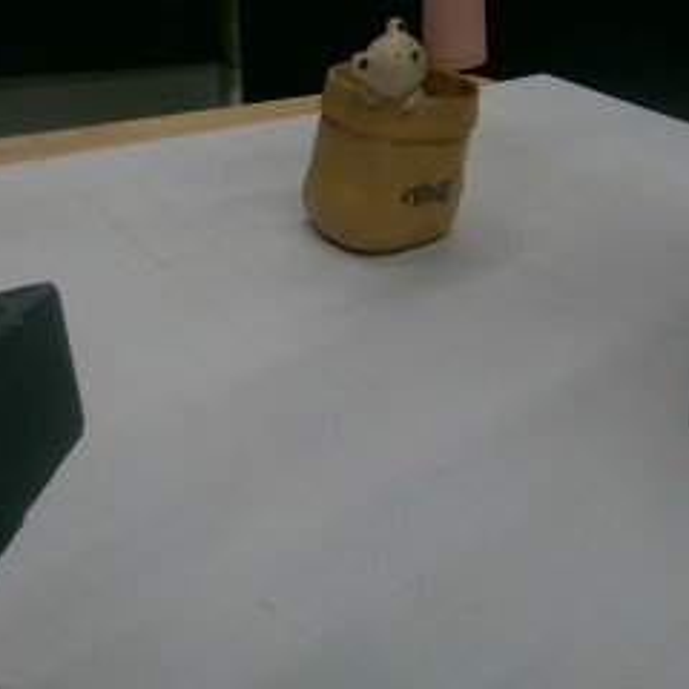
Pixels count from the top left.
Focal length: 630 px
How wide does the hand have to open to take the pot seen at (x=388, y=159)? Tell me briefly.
Approximately 0.073 m.
